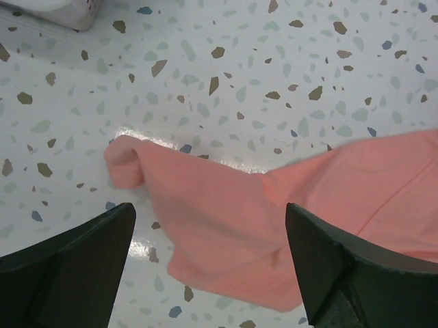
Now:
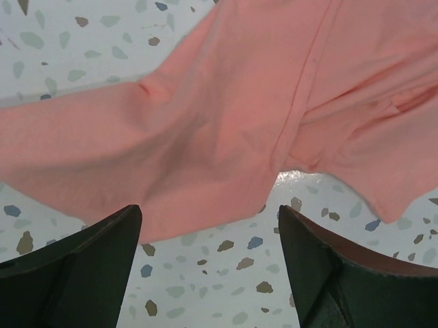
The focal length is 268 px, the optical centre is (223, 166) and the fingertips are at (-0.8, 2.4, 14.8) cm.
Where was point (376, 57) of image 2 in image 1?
[420, 239]
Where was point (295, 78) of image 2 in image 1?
[360, 225]
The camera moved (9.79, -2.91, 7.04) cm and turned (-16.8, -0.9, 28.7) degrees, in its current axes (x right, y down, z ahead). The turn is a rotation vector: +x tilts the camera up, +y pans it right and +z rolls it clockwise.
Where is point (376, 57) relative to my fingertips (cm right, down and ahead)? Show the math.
In image 1: (420, 239)
Lens distortion: small
Without the rotation = (420, 239) rotated by (16.8, 0.9, -28.7) degrees = (422, 56)
Shift in x = 422 - 376 = 46 px
Pixels from centre = 422 - 223 = 199 px
Depth = (focal length * move right - pixels from centre * move ahead) / shift = (268 * 9.79 - 199 * 7.04) / 46 = (2623.72 - 1400.96) / 46 = 1222.76 / 46 = 26.6 cm
Right of the camera: about 15.5 cm
Down from the camera: about -11.0 cm
From the fingertips = (right, down, depth) - fingertips = (15.5, -11.0, 26.6) - (-0.8, 2.4, 14.8) = (16.3, -13.4, 11.8) cm
Between the fingers? no
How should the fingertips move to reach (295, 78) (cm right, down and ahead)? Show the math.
In image 1: (360, 225)
Lens distortion: small
Without the rotation = (360, 225) rotated by (16.8, 0.9, -28.7) degrees = (360, 73)
Shift in x = 360 - 295 = 65 px
Pixels from centre = 360 - 223 = 137 px
Depth = (focal length * move right - pixels from centre * move ahead) / shift = (268 * 9.79 - 137 * 7.04) / 65 = (2623.72 - 964.48) / 65 = 1659.24 / 65 = 25.5 cm
Right of the camera: about 7.0 cm
Down from the camera: about -8.4 cm
From the fingertips = (right, down, depth) - fingertips = (7.0, -8.4, 25.5) - (-0.8, 2.4, 14.8) = (7.8, -10.8, 10.7) cm
Between the fingers? no
